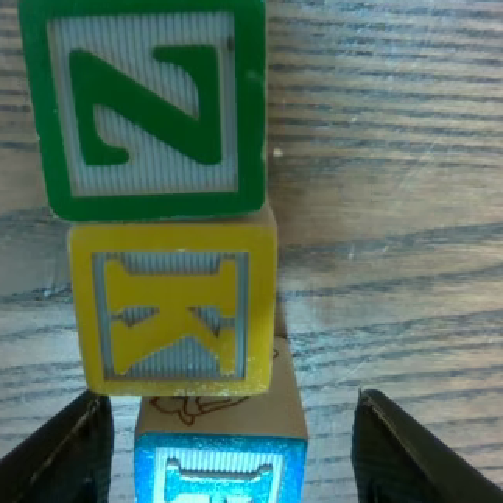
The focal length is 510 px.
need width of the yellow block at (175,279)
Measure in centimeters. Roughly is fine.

roughly 3 cm

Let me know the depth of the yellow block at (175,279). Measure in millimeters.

Approximately 74 mm.

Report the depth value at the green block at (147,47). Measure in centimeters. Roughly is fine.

6 cm, roughly.

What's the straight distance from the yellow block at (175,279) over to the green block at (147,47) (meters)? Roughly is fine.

My estimate is 0.03 m.

